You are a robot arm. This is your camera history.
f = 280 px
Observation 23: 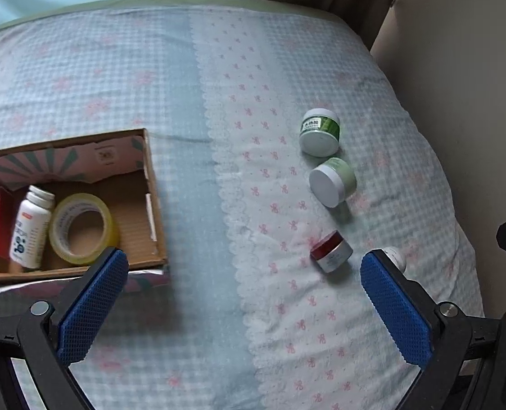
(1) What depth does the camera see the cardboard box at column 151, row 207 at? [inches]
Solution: 11.6
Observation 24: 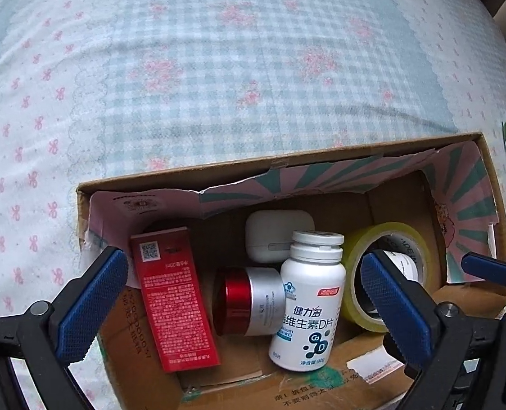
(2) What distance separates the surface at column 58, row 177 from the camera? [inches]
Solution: 8.2
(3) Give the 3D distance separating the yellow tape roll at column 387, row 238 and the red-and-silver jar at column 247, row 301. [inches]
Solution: 5.2
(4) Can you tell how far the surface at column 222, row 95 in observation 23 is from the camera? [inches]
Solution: 18.8
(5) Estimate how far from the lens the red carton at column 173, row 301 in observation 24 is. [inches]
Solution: 6.9
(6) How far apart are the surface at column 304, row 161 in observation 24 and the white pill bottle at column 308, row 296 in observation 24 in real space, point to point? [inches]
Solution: 3.6
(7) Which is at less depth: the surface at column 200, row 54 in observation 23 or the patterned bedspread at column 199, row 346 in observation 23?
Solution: patterned bedspread at column 199, row 346 in observation 23
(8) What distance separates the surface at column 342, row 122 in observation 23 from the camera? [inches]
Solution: 20.5
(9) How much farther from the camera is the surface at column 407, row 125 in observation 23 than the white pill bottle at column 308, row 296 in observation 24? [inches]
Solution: 15.9
